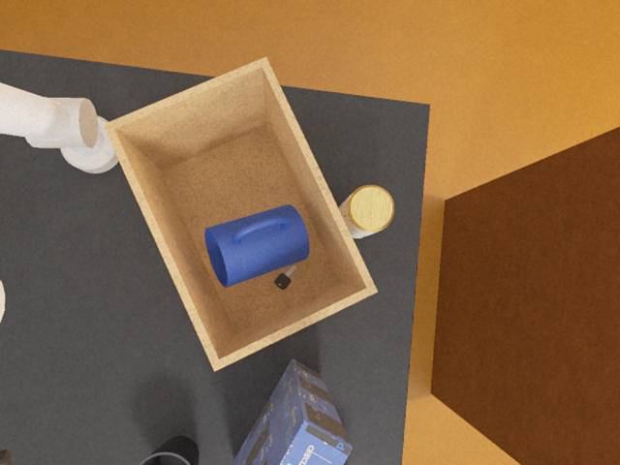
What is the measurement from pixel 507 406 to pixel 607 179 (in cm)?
57.4

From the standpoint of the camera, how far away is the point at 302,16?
1.675m

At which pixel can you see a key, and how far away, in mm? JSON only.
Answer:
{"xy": [284, 279], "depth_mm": 724}

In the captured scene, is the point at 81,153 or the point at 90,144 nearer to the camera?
the point at 90,144

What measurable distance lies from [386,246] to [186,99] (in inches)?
15.31

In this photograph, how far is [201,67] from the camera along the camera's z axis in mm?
1631

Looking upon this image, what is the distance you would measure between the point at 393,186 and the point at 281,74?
105.0 cm

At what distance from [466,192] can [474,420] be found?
680 mm

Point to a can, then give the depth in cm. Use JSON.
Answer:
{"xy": [367, 210], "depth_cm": 62.5}

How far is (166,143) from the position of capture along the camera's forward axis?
624mm

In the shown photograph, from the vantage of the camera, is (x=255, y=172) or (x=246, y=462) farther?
(x=255, y=172)

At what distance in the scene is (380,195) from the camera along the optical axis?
62.8 cm

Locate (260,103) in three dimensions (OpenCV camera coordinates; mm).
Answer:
(-69, -180, 637)

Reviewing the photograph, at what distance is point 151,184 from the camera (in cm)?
58.3

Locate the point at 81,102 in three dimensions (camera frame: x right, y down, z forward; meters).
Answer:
(-0.293, -0.167, 0.588)

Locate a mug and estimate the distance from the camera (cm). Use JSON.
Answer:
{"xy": [257, 245], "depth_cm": 56.5}

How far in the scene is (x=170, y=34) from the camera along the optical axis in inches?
64.27

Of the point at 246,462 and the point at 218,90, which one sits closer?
the point at 218,90

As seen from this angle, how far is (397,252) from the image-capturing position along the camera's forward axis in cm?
74.8

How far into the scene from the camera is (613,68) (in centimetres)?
174.9
